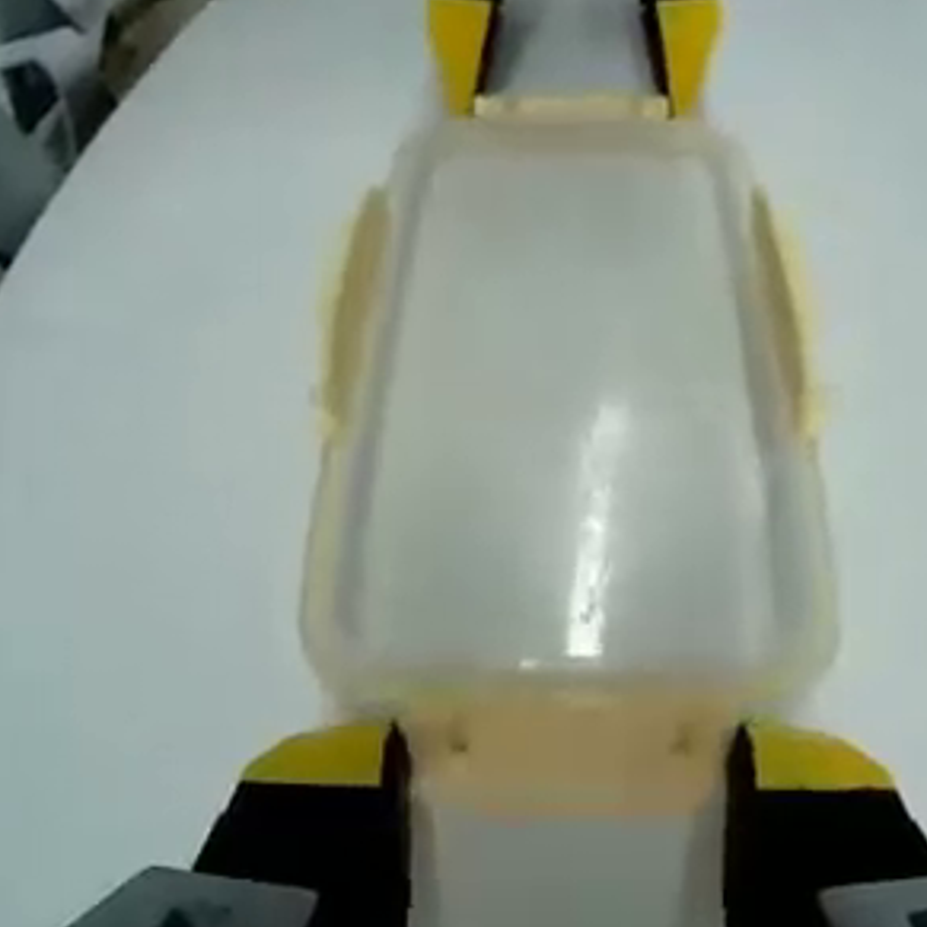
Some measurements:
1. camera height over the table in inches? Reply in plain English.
The camera is at 5.4 inches.
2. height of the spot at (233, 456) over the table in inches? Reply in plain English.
It's 0.0 inches up.
